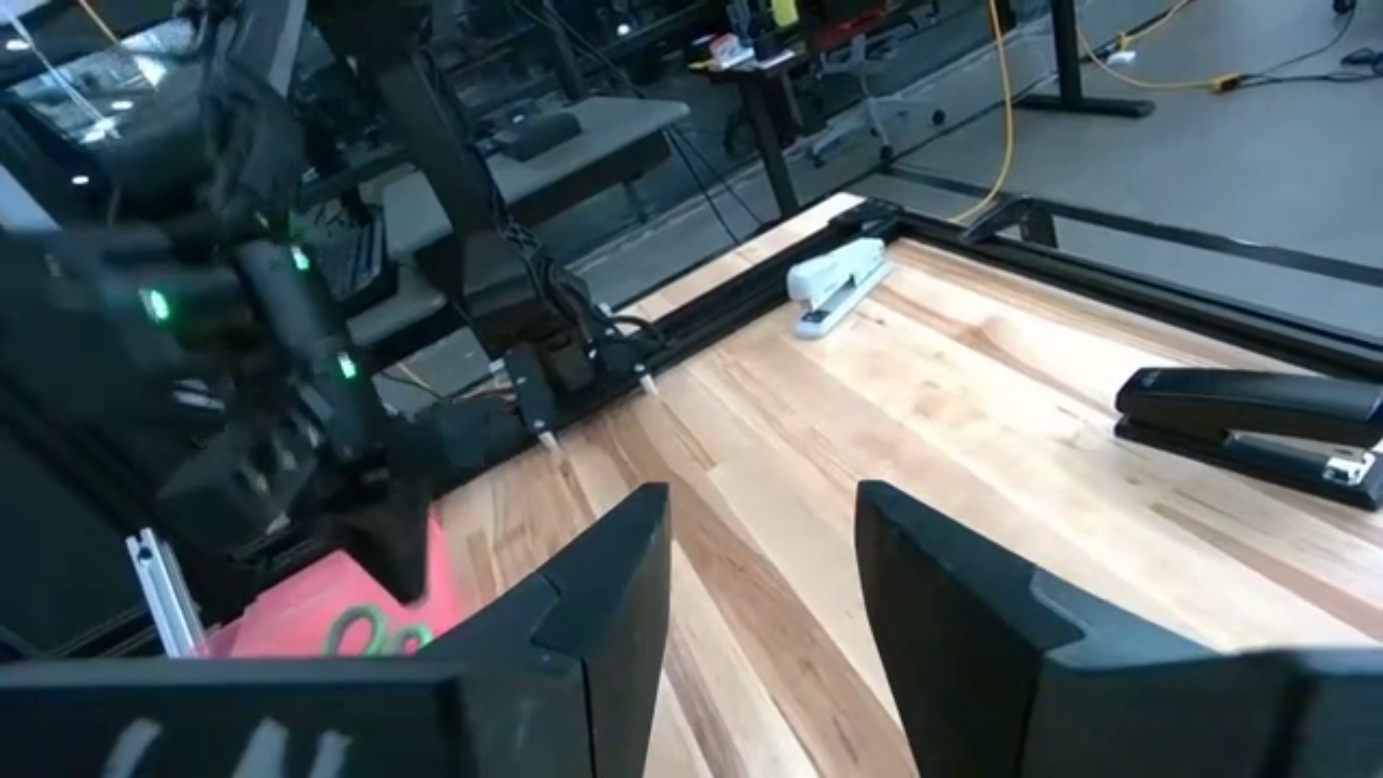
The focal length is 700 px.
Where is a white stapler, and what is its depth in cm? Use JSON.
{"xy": [833, 279], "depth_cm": 64.9}
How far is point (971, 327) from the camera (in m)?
0.563
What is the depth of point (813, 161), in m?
3.640
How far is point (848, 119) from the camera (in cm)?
367.8
